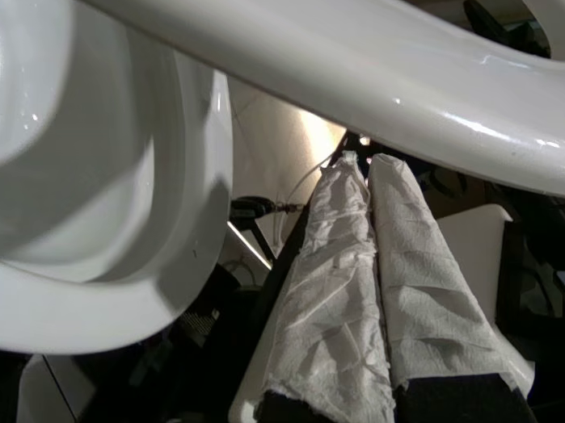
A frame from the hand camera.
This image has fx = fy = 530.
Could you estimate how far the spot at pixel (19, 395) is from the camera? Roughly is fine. Its depth is about 51 centimeters.
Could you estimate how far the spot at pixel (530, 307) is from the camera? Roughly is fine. Its depth is about 32 centimeters.
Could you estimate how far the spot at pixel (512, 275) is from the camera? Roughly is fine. Its depth is about 34 centimeters.
